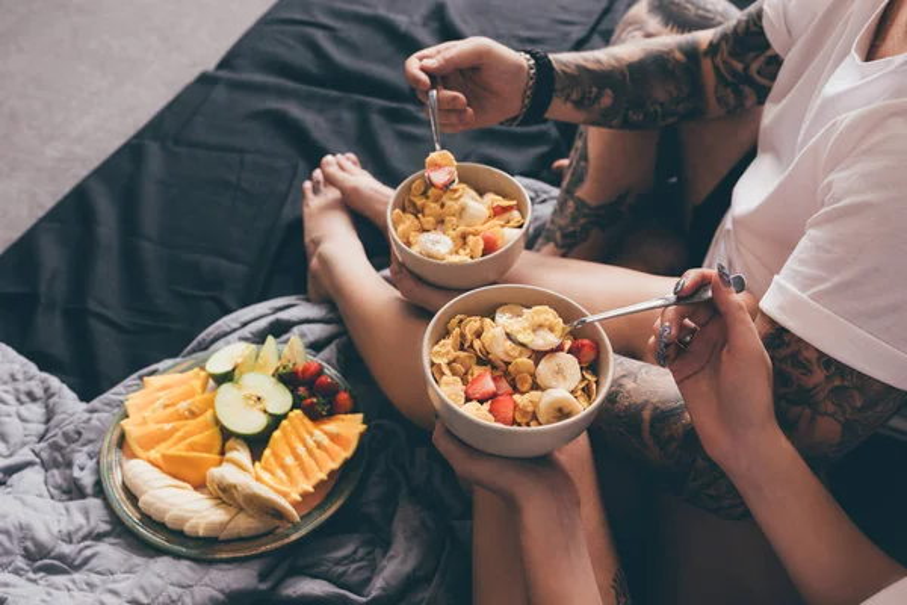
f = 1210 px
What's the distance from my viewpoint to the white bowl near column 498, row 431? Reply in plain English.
Its depth is about 92.7 centimetres.
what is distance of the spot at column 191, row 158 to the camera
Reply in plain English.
Roughly 157.7 centimetres from the viewpoint.
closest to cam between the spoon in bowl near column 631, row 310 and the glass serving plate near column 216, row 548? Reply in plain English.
The spoon in bowl, by the look of it.
